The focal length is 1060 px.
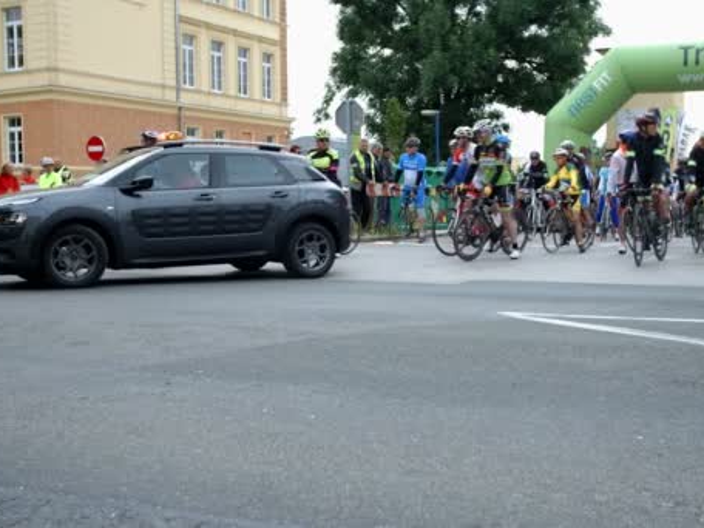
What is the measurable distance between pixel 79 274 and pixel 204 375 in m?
6.16

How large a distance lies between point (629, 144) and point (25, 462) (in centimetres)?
1199

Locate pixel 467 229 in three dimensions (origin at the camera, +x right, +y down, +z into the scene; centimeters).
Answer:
(170, -51, 1564)

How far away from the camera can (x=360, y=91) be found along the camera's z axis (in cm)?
5053

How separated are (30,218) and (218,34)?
39.5m

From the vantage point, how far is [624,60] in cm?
2615

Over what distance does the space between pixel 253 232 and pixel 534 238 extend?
1084cm

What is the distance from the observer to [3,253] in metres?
11.7

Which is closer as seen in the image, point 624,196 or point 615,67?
point 624,196

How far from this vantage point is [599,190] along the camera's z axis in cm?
2440

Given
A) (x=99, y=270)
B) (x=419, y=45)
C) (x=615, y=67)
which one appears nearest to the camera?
(x=99, y=270)

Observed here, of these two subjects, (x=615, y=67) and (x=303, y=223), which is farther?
(x=615, y=67)

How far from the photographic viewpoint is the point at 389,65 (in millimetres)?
48849

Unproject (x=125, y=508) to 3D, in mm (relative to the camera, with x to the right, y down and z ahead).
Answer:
(-807, 874, 3801)

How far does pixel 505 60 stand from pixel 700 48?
25650 mm

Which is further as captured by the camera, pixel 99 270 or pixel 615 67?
pixel 615 67

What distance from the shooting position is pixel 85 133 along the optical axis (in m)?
41.3

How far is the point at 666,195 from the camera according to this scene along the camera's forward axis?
15.1 metres

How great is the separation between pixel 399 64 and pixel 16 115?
17.2 metres

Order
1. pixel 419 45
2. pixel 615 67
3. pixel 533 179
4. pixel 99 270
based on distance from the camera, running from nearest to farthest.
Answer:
1. pixel 99 270
2. pixel 533 179
3. pixel 615 67
4. pixel 419 45

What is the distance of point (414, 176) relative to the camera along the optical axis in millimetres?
21931

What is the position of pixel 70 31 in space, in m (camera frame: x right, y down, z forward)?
(-10.64, -8.78, 40.26)

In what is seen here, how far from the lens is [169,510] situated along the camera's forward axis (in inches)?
148
